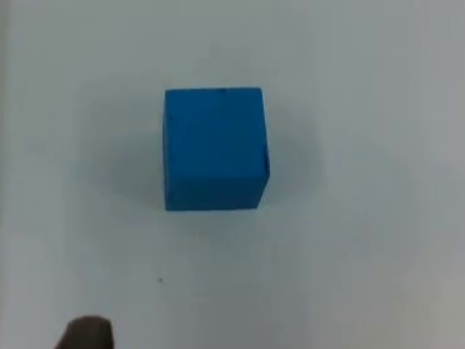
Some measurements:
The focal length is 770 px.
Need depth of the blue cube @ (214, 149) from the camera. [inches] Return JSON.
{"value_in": 14.8}
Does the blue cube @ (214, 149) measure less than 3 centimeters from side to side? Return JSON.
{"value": false}
